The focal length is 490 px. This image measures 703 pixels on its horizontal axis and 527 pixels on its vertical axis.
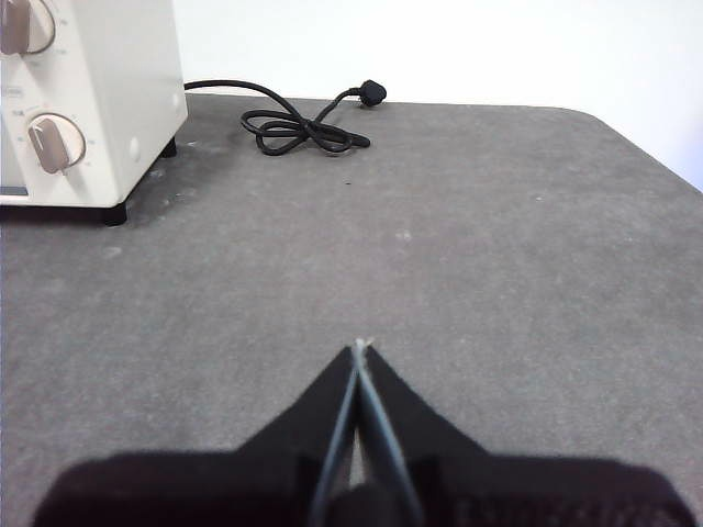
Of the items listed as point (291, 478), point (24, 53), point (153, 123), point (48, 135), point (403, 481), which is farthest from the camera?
point (153, 123)

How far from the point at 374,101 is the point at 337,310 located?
446 millimetres

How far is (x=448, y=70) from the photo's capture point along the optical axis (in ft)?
2.334

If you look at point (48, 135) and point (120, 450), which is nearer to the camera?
point (120, 450)

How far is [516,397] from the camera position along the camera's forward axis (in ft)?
0.911

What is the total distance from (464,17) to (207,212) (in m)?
0.463

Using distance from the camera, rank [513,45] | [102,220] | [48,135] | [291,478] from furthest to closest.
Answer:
[513,45], [102,220], [48,135], [291,478]

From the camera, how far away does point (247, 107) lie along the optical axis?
0.678m

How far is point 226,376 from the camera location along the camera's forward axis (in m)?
0.277

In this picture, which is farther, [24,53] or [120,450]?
[24,53]

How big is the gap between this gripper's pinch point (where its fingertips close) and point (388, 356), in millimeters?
169

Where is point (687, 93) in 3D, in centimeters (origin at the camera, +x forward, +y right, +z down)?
(72.7, 47.9, -24.7)

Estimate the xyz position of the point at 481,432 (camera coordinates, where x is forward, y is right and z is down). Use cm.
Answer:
(25.8, 6.3, 8.8)

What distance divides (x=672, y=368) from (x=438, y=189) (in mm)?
264

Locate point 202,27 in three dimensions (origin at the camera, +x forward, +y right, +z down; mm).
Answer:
(675, -214, -318)

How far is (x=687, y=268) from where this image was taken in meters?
0.402

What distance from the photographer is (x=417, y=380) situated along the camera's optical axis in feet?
0.931

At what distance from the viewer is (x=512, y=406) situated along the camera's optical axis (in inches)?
10.74

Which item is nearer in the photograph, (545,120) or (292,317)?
(292,317)

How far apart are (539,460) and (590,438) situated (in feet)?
0.771

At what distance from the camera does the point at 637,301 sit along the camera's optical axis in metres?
0.361

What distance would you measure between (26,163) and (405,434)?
0.367 m

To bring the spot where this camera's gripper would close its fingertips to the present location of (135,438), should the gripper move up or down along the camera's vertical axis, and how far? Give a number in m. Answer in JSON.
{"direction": "down", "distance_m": 0.060}

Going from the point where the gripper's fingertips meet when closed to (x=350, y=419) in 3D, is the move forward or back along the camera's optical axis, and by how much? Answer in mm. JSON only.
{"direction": "back", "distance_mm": 29}

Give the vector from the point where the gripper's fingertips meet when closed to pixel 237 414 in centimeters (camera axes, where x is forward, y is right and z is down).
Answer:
(12.2, -6.3, 5.3)

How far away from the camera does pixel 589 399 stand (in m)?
0.281

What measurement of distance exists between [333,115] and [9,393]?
1.698 ft
